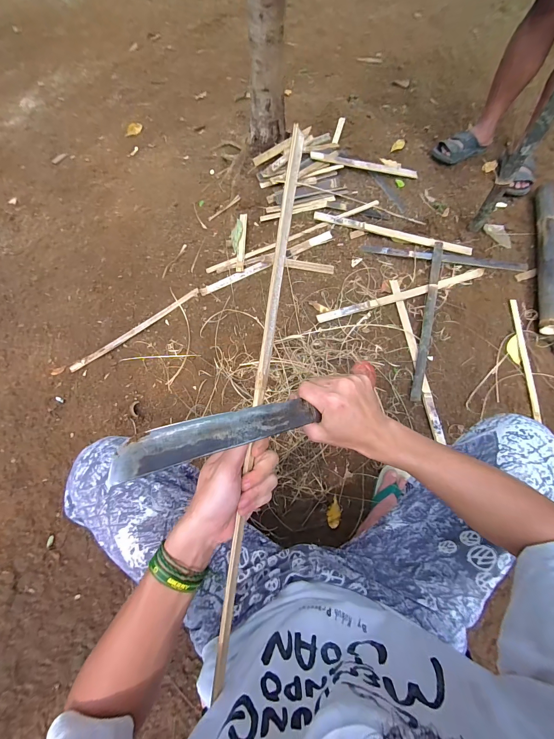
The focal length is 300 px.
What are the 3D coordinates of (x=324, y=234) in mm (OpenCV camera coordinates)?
(164, -469, 1041)

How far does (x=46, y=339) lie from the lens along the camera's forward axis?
39.69 inches

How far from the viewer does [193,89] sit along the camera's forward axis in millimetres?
1647

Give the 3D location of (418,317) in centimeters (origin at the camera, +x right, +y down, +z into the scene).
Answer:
(46.3, -17.0, 98.2)

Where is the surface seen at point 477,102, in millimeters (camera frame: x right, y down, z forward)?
(1030, -1373, 1537)

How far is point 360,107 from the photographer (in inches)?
56.30

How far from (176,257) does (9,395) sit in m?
0.694

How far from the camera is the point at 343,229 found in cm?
105.3

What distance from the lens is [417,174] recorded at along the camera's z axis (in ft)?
4.155

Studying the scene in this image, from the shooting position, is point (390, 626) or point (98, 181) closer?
point (390, 626)

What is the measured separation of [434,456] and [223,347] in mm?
716

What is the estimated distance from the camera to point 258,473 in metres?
0.328

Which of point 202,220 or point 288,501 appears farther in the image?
point 202,220

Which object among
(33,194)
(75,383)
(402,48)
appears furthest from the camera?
(402,48)

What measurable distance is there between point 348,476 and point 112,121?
6.543 ft

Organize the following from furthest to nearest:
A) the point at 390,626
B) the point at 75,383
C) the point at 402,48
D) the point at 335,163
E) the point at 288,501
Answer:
1. the point at 402,48
2. the point at 335,163
3. the point at 75,383
4. the point at 288,501
5. the point at 390,626

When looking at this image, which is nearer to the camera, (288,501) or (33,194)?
(288,501)

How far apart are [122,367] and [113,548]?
64.5 centimetres

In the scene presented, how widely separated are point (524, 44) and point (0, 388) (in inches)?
83.61

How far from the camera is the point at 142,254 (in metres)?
1.121

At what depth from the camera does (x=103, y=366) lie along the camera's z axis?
0.959 meters

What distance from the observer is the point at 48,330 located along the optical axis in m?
1.022

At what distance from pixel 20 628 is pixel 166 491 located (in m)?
0.654
